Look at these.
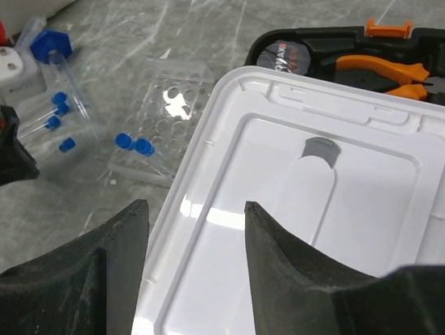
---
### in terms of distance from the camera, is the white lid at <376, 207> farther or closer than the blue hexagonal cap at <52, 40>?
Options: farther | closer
closer

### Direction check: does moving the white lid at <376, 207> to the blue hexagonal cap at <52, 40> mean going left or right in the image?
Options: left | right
left

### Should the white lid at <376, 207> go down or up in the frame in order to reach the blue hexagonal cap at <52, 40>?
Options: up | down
up

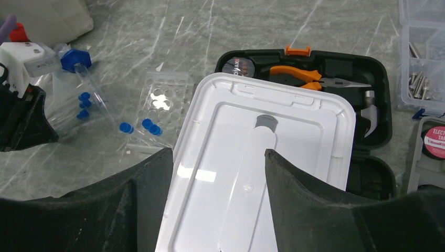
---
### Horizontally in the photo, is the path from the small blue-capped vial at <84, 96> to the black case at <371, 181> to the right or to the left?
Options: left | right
right

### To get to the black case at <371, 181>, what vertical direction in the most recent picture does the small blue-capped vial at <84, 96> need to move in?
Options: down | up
down

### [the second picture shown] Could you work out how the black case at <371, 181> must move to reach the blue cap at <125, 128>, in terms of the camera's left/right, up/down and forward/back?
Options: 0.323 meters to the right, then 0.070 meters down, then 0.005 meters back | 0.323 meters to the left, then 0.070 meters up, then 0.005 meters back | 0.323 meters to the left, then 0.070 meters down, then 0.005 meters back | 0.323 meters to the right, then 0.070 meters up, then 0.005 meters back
0.323 meters to the left, then 0.070 meters up, then 0.005 meters back

